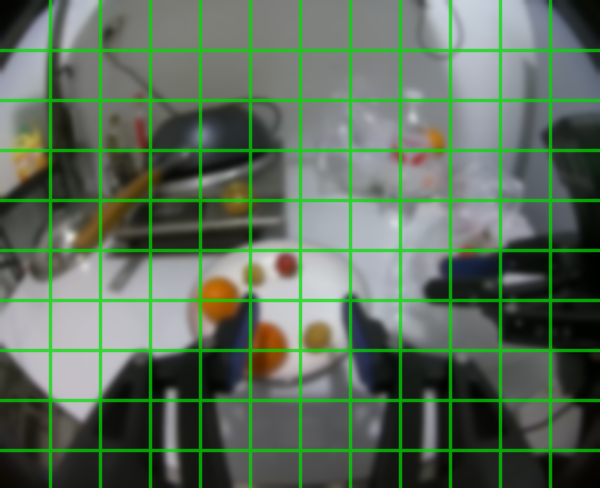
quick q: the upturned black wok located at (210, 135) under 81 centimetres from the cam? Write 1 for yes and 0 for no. 1
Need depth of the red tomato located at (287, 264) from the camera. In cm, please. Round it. 26 centimetres.
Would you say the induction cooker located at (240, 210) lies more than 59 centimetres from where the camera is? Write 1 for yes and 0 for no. 0
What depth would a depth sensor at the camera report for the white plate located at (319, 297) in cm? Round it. 24 centimetres.
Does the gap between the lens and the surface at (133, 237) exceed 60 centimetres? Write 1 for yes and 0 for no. 0
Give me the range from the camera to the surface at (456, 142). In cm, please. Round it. 60 centimetres.
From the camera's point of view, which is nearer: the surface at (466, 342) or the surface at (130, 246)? The surface at (466, 342).
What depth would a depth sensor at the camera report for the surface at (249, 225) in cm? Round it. 27 centimetres.
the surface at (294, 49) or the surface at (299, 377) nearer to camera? The surface at (299, 377).
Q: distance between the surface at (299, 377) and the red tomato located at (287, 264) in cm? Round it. 13 centimetres.
